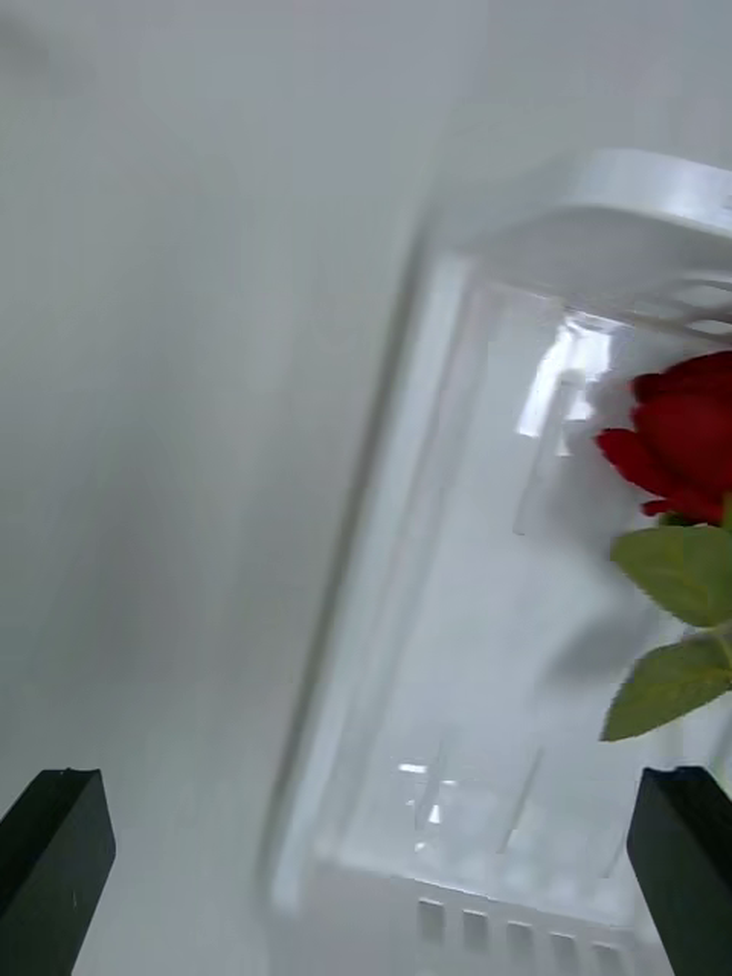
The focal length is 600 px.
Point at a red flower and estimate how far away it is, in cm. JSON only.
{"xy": [682, 438], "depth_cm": 21.9}
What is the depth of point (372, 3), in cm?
24.1
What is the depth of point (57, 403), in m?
0.291
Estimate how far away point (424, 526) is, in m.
0.285
